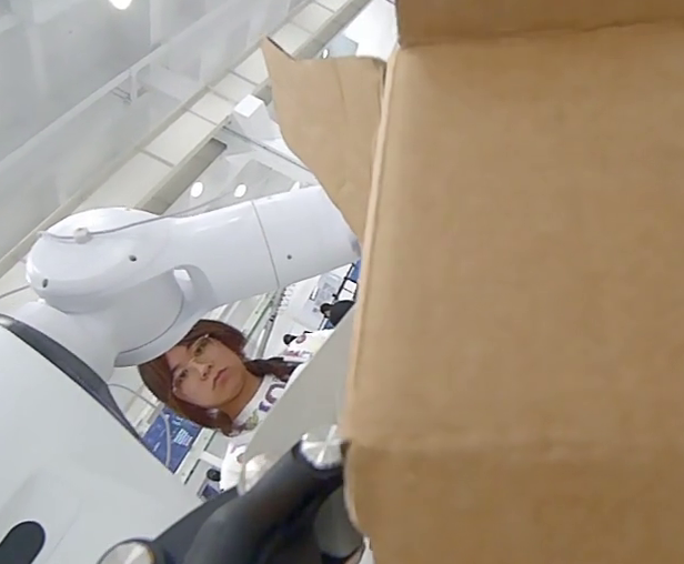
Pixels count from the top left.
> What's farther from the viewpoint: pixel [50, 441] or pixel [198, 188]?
Pixel [198, 188].
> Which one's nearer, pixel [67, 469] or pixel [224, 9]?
Pixel [67, 469].
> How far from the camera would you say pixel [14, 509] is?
~0.326m.
